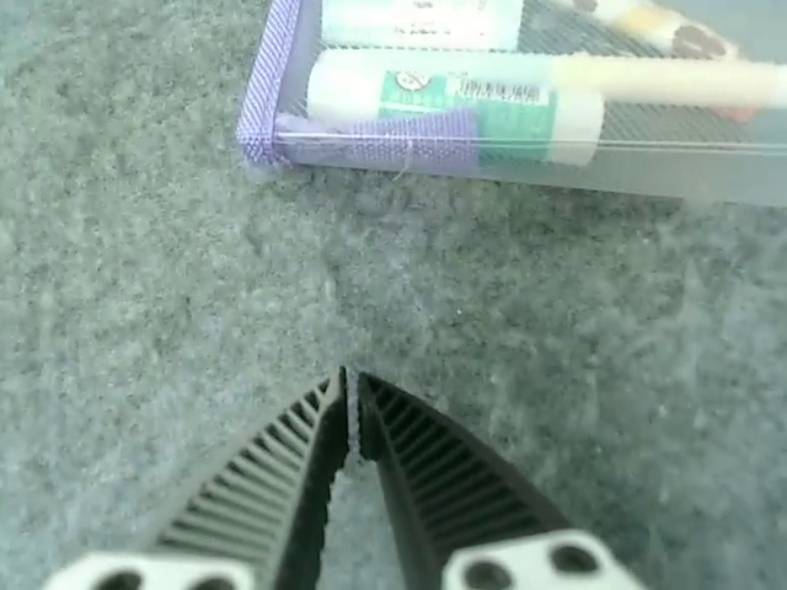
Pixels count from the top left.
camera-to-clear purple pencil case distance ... 16 cm.
